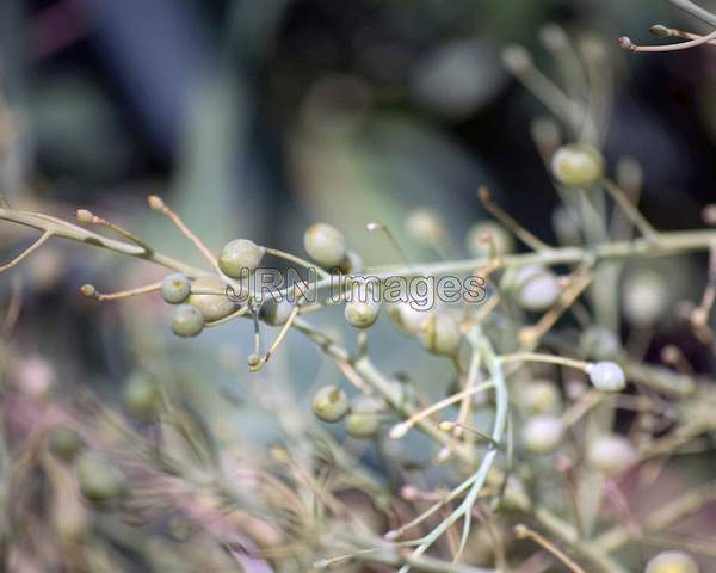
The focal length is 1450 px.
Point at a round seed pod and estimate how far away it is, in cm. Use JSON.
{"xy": [644, 297], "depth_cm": 25.5}
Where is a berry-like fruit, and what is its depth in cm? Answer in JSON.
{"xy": [611, 454], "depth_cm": 21.6}
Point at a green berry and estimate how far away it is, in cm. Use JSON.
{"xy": [578, 166], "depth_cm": 21.0}
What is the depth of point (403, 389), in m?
0.199
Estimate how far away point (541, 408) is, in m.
0.221
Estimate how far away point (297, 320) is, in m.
0.186
